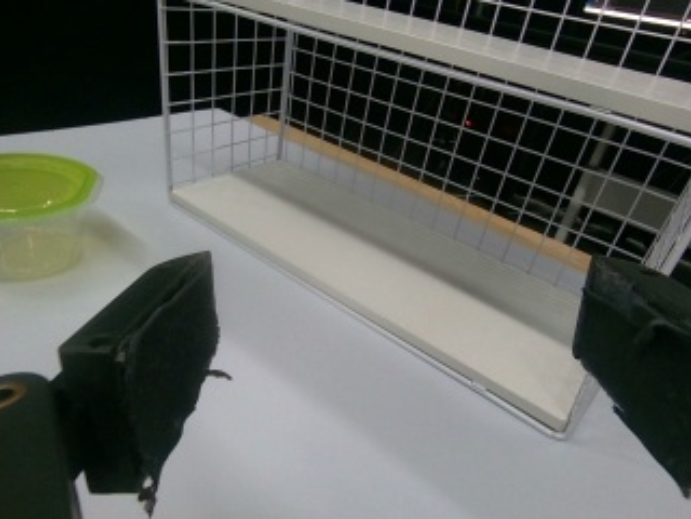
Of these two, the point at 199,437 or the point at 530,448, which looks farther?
the point at 530,448

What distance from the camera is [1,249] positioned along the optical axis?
31.9 cm

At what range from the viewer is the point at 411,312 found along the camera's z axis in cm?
35.6

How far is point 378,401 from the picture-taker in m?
0.30

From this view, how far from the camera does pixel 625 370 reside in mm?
78

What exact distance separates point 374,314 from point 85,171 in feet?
0.81

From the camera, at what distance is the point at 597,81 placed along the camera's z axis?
23.1 centimetres

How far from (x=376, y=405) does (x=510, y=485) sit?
0.09 meters

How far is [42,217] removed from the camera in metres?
0.30

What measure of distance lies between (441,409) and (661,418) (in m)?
0.24

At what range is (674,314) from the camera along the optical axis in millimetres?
69

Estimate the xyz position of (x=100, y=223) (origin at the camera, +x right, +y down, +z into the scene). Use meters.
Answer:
(-0.217, -0.032, 0.416)

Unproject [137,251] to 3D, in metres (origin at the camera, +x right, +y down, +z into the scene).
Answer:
(-0.173, -0.006, 0.389)

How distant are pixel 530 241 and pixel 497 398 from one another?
9.79 inches

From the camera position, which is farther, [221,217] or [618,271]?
[221,217]

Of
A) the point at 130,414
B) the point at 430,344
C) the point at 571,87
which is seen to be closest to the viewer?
the point at 130,414

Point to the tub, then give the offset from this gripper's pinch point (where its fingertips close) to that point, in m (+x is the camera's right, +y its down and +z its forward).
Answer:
[7, 210], offset (-0.224, -0.037, 0.185)

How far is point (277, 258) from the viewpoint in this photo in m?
0.40
